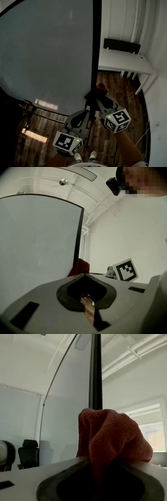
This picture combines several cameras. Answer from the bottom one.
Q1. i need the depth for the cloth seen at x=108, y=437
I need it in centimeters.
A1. 9.3

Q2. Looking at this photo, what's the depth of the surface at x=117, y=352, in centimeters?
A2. 210.0

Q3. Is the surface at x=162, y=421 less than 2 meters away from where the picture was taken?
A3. yes

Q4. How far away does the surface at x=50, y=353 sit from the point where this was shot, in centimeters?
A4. 273.4

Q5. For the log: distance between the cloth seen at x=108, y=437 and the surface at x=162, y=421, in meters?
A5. 1.656

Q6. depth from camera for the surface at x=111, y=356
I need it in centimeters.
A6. 226.3

